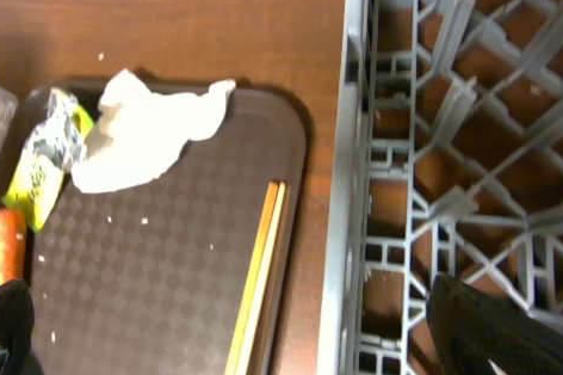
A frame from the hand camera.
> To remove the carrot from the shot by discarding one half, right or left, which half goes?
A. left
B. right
A.
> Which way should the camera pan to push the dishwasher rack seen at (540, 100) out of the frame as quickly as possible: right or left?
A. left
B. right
A.
